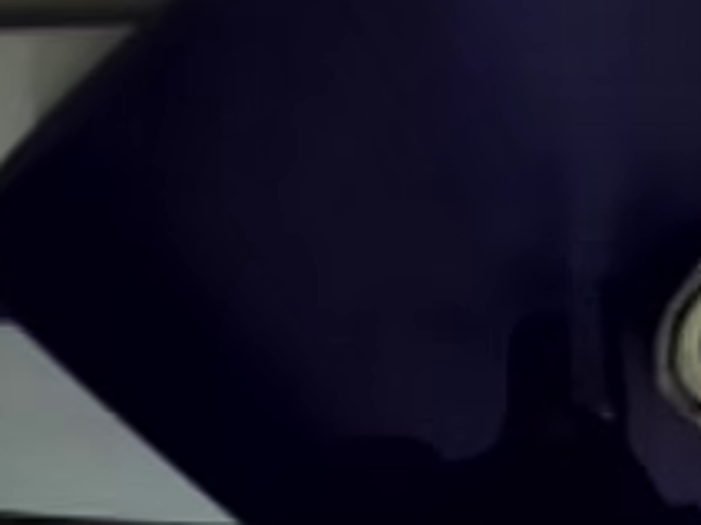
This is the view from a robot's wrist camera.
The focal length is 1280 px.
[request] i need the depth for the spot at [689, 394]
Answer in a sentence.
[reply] The z-distance from the camera to the spot at [689, 394] is 7.0 inches.
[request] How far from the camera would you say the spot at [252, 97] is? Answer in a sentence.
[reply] The camera sees the spot at [252, 97] at a depth of 7.0 inches.
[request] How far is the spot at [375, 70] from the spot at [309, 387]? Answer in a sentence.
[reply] Between the spot at [375, 70] and the spot at [309, 387], the distance is 2.1 inches.
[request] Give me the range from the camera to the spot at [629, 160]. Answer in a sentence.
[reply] The estimated depth of the spot at [629, 160] from the camera is 6.9 inches.
